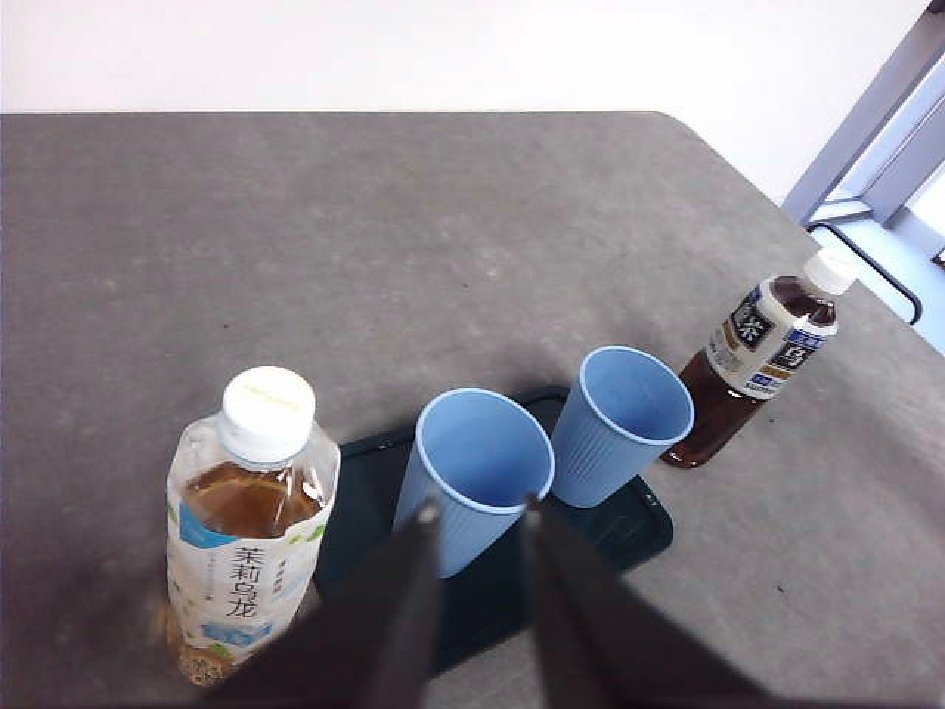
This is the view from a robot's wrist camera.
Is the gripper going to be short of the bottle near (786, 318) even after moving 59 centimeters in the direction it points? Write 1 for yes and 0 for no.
0

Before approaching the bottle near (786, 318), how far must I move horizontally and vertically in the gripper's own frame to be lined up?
19.8 centimeters to the right, then 6.1 centimeters down

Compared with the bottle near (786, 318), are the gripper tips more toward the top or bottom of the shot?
Bottom

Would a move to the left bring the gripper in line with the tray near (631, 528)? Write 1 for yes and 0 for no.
0

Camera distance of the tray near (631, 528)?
50.9 centimeters

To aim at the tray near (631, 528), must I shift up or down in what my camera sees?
Down

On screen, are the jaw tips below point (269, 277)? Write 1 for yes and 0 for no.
1

